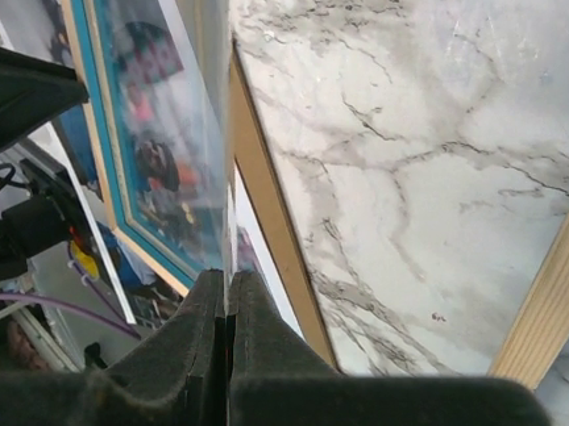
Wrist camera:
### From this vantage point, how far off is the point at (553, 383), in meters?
Estimated at 0.221 meters.

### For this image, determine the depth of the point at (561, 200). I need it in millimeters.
Estimated at 183 millimeters.

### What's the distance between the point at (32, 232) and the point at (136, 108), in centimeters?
Straight line: 28.0 centimeters.

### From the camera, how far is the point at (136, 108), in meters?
It's 0.360 meters away.

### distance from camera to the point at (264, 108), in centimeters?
Around 27.0 centimeters.

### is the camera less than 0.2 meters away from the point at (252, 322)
Yes

